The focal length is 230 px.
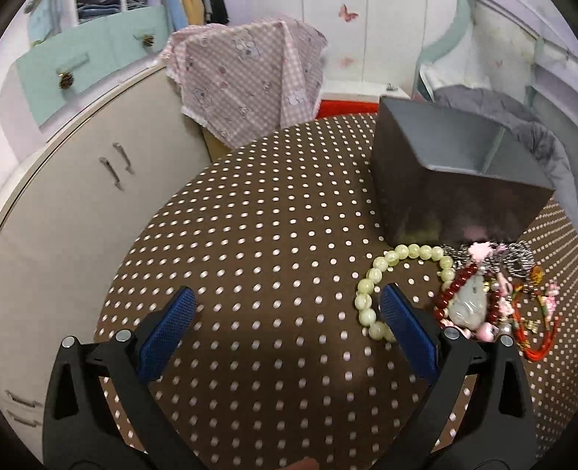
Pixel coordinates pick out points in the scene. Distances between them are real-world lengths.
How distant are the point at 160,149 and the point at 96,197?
1.105 ft

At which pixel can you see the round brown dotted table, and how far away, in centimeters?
(250, 231), 15.9 centimeters

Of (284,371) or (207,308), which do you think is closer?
(284,371)

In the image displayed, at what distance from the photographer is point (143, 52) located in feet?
1.72

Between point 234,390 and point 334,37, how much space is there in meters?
1.62

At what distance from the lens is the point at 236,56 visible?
0.63 meters

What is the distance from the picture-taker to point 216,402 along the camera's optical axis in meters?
0.09

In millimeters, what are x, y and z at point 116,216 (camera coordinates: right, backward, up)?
(-509, -534, 47)

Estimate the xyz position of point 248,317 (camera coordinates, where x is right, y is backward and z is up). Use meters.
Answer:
(-0.023, -0.124, -0.047)

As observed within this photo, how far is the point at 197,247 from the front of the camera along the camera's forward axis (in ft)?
0.51

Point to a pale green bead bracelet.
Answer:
(375,279)

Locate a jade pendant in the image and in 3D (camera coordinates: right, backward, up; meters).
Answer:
(466, 303), at (0.110, -0.106, -0.044)

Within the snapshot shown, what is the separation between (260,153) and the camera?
21.4 centimetres

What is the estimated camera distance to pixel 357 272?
0.445ft

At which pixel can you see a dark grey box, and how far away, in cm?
[450,179], 9.1 cm

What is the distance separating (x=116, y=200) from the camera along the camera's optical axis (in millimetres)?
527

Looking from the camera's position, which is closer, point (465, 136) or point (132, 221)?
point (465, 136)

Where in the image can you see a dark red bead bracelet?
[457,285]

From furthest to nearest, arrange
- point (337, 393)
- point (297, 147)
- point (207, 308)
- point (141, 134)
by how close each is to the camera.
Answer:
1. point (141, 134)
2. point (297, 147)
3. point (207, 308)
4. point (337, 393)

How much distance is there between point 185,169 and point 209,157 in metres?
0.23

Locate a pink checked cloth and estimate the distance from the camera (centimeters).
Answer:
(250, 79), 69.6 centimeters

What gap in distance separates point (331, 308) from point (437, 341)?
0.221 ft

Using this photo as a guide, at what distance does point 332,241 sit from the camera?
150 millimetres
